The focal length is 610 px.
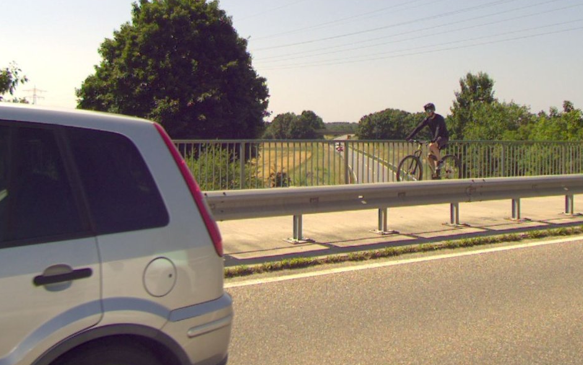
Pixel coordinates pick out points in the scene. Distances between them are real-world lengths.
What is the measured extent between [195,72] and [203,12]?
13.4 ft

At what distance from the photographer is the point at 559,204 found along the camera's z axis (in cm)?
1068

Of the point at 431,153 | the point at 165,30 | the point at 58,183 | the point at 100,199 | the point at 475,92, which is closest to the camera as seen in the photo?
the point at 58,183

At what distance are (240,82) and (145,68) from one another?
748 cm

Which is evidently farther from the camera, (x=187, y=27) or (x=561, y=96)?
(x=561, y=96)

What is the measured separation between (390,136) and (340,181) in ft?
35.4

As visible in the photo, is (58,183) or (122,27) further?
(122,27)

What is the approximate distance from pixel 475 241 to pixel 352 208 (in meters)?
4.89

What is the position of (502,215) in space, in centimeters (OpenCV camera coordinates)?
(312, 45, 941)

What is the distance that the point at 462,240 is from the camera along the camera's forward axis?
7.50 meters

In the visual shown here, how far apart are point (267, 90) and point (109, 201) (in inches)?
2053

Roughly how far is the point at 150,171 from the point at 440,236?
218 inches

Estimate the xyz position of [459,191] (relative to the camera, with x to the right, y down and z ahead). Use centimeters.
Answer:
(223, 9, 839)

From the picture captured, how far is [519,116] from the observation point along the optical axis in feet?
181

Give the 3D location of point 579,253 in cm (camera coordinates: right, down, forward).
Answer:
(328, 75, 733)

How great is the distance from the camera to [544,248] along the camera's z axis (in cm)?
742

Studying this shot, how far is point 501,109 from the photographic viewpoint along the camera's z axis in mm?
55222

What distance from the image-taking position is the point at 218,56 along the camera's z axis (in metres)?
39.1

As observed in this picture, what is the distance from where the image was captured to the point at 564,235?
27.1 feet

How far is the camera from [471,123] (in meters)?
57.2

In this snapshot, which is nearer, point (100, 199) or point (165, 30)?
point (100, 199)

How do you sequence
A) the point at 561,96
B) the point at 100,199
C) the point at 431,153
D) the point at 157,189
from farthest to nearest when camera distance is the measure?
the point at 561,96 > the point at 431,153 > the point at 100,199 > the point at 157,189

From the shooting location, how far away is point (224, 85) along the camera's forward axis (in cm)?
3930
